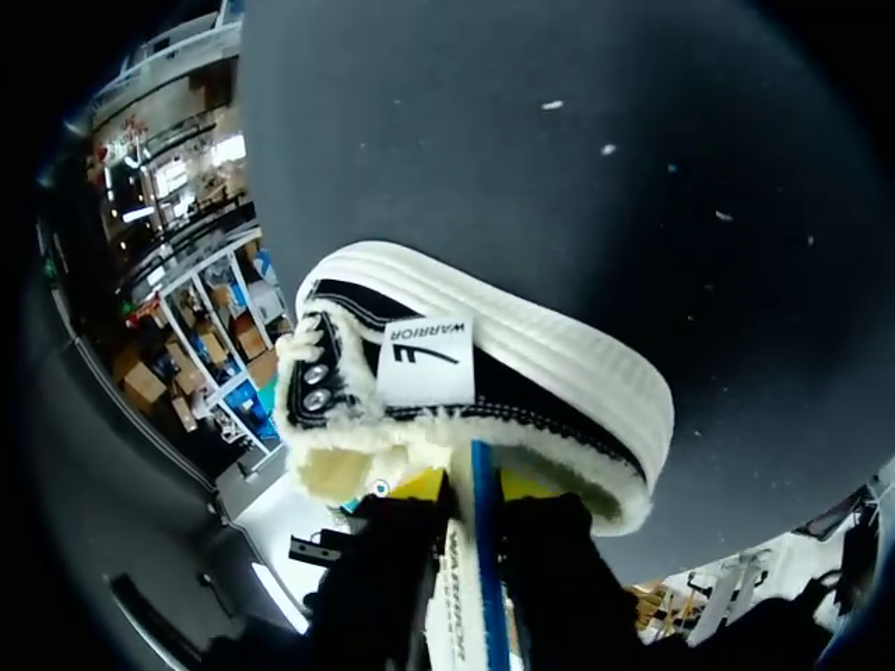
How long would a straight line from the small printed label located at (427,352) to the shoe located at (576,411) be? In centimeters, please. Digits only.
5.7
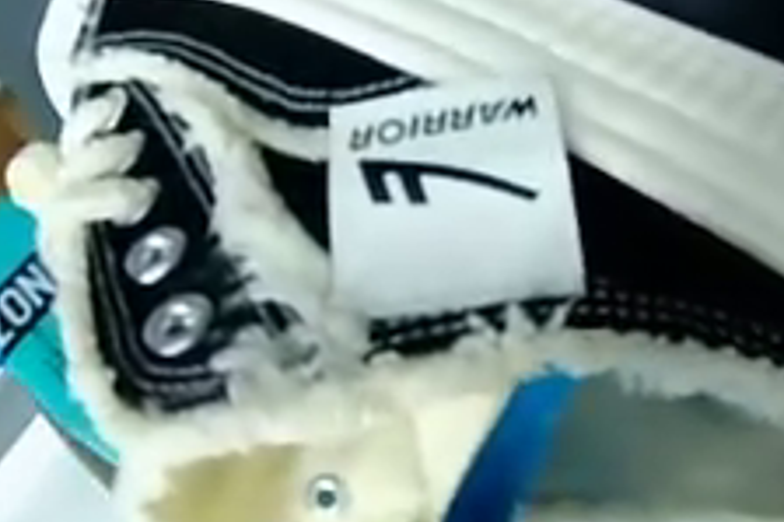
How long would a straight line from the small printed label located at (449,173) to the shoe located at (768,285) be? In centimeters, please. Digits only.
5.0
